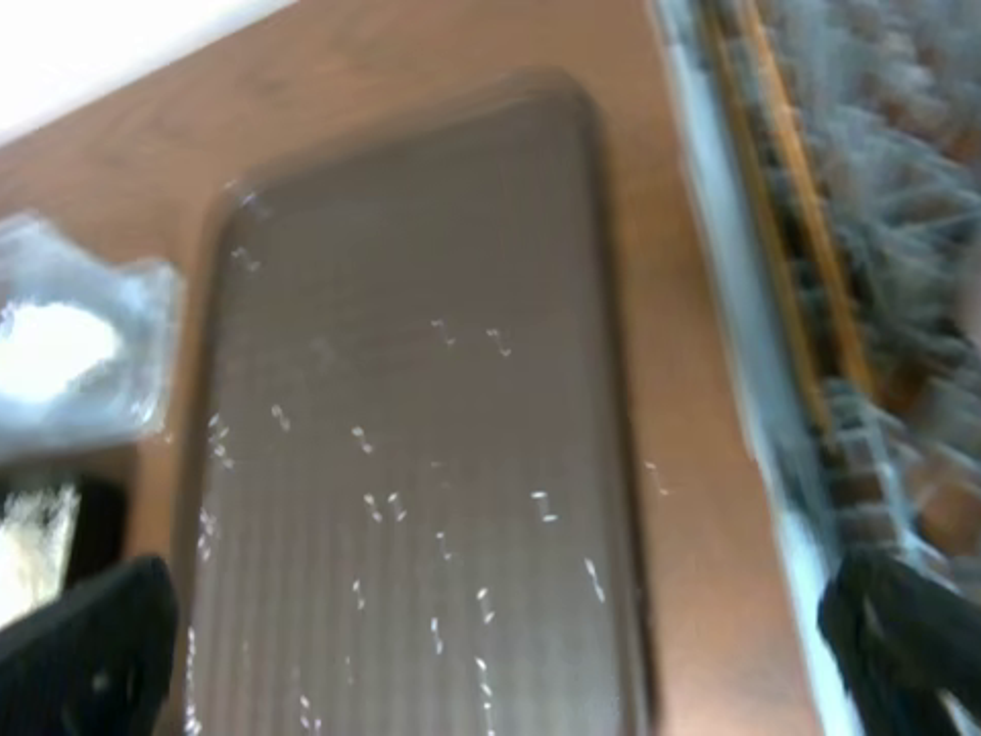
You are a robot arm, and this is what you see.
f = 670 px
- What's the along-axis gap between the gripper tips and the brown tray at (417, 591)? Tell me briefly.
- Around 7.9in to go.
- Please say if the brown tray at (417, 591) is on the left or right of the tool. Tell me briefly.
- The answer is left.
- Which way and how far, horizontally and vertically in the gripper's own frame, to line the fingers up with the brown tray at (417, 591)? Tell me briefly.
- You'd move 1.6in to the left and 7.4in down.
